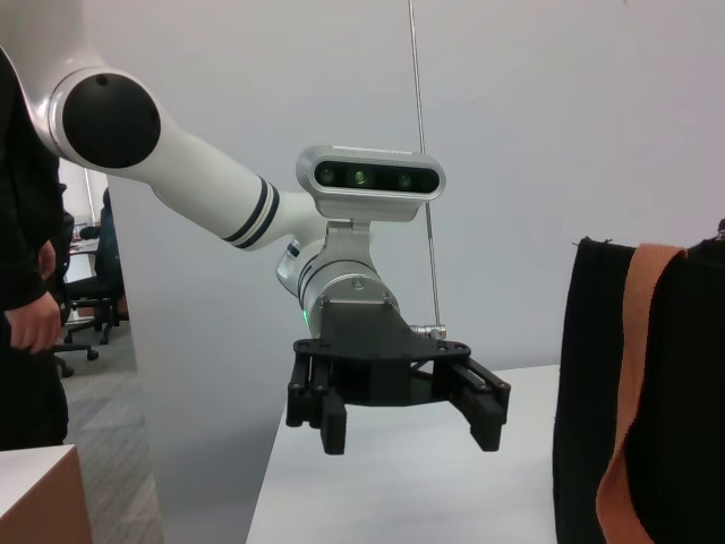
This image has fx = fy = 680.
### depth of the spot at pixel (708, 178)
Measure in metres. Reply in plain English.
The distance from the camera to the spot at pixel (708, 178) comes out to 0.833 m.

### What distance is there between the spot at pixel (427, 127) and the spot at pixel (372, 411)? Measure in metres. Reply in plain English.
The spot at pixel (427, 127) and the spot at pixel (372, 411) sit about 0.341 m from each other.

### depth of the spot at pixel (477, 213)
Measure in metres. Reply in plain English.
The spot at pixel (477, 213) is at a depth of 0.838 m.

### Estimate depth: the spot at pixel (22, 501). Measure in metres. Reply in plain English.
Measured from the camera, the spot at pixel (22, 501) is 1.040 m away.

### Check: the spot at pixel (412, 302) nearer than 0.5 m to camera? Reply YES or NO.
NO

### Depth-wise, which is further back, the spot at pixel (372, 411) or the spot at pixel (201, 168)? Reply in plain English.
Comparing how far the spot at pixel (372, 411) and the spot at pixel (201, 168) are from the camera, the farther is the spot at pixel (372, 411).

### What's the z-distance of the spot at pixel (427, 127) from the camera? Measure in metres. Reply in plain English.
Seen from the camera, the spot at pixel (427, 127) lies at a depth of 0.821 m.

